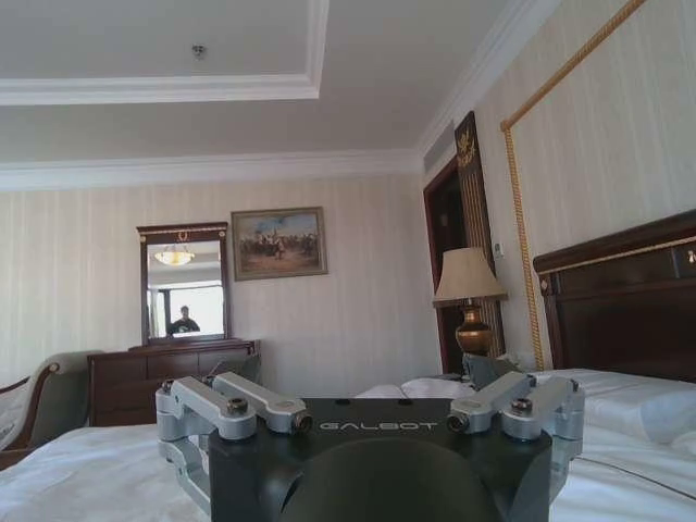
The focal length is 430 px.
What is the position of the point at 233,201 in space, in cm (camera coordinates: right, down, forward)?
(-95.3, -53.7, 369.8)

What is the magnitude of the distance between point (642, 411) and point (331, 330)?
270.7 centimetres

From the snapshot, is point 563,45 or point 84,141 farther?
point 84,141

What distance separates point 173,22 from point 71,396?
8.272 ft

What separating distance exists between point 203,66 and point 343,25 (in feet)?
3.162

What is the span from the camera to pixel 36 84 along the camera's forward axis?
2.634 metres

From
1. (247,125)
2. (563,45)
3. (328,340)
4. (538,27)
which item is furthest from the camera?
(328,340)

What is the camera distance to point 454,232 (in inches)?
144.96

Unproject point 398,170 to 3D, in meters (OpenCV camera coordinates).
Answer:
(0.509, -0.857, 3.912)

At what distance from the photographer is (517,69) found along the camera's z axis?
87.82 inches

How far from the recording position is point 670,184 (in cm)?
137.4

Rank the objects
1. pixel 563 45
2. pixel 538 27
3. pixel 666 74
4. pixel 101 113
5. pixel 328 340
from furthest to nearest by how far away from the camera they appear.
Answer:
pixel 328 340, pixel 101 113, pixel 538 27, pixel 563 45, pixel 666 74

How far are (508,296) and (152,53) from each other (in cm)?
250.6

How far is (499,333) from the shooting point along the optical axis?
2583 mm

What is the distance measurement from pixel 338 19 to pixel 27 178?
296.8 centimetres

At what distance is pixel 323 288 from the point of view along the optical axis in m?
3.674

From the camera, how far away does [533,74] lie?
208.6 centimetres

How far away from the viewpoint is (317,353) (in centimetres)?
358.7

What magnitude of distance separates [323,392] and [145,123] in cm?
246.9

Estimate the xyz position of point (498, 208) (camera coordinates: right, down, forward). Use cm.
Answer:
(92.1, -32.8, 252.0)

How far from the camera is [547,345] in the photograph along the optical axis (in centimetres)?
207.7

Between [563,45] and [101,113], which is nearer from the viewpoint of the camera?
[563,45]

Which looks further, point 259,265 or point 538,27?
point 259,265
